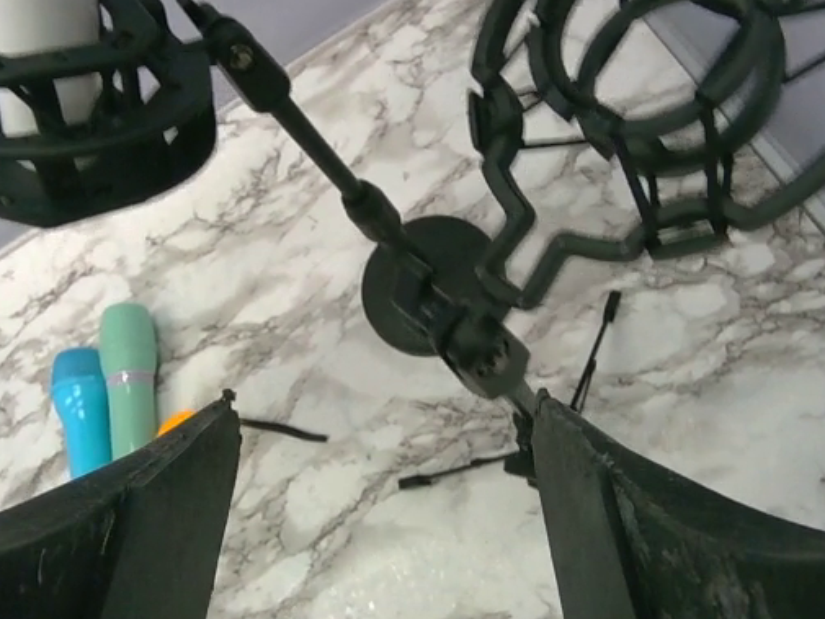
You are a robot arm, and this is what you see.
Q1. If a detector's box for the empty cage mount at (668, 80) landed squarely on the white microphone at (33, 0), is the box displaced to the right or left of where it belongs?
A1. left

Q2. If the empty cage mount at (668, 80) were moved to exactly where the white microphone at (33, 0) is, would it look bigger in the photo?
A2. yes

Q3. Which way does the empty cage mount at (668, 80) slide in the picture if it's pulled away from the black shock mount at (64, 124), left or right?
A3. right

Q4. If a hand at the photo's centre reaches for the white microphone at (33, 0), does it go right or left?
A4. left

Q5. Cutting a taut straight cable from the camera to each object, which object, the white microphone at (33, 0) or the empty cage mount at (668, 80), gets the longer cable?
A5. the empty cage mount

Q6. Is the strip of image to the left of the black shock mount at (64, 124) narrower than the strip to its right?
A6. yes

